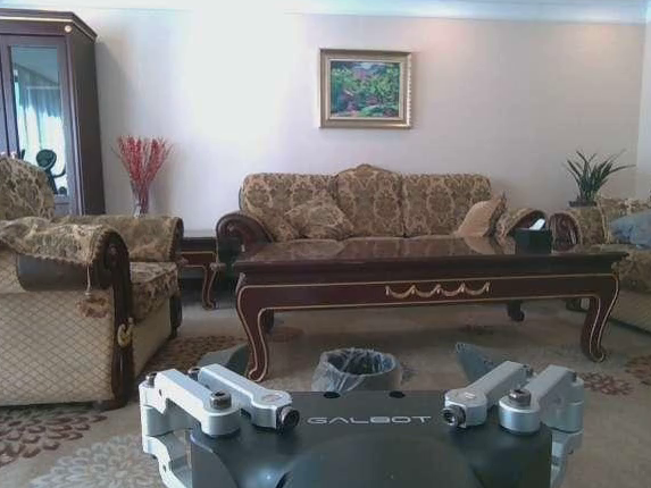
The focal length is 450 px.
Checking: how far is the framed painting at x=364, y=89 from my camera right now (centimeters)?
381.7 cm
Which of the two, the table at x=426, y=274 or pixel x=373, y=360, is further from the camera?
the table at x=426, y=274
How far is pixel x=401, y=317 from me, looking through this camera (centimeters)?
279.2 cm
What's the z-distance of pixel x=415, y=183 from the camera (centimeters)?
366.0 cm
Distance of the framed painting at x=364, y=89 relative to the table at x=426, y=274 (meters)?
2.425 m
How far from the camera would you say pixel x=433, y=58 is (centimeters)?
386.0 cm
